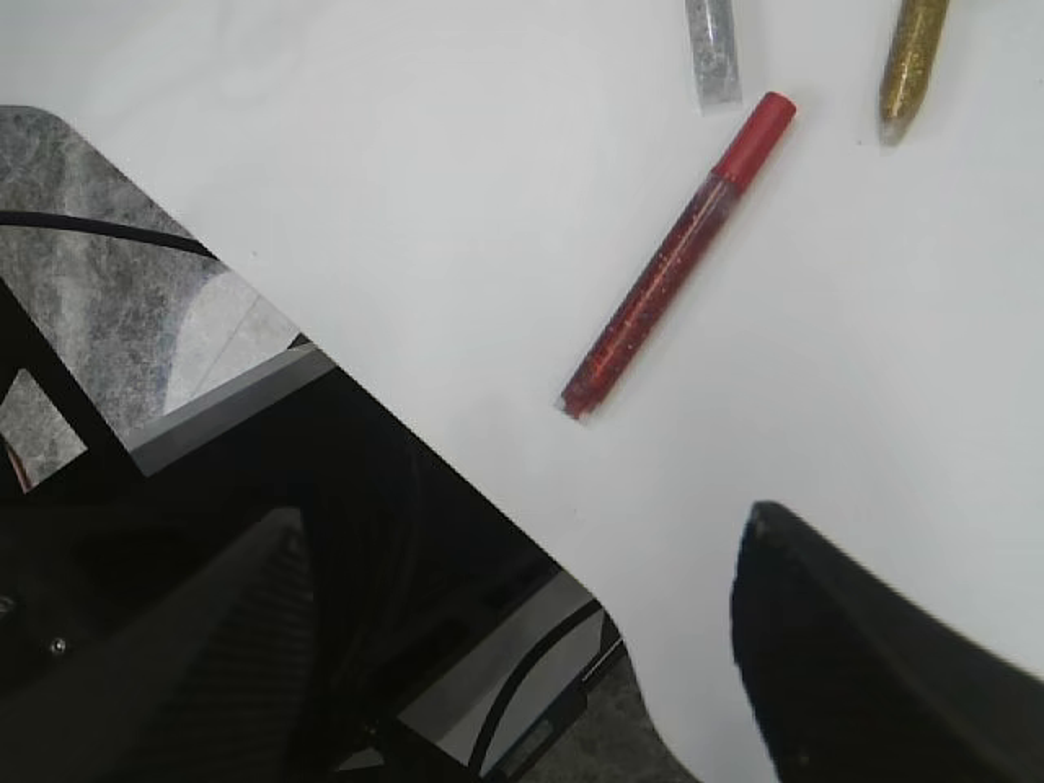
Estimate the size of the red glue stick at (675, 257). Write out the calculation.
Physical span: about 13.1 cm
Endpoints: (569, 415), (785, 96)
Span in pixels = sqrt((785 - 569)^2 + (415 - 96)^2) = 385 px
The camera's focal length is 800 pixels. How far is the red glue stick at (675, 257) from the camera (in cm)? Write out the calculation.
Distance = focal length * physical span / span in pixels = 800 * 13.1 / 385 = 27.2 cm
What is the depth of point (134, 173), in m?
0.353
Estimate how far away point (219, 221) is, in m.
0.341
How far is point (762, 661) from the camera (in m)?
0.107
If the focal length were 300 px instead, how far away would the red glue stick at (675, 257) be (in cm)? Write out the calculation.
Distance = focal length * physical span / span in pixels = 300 * 13.1 / 385 = 10.2 cm
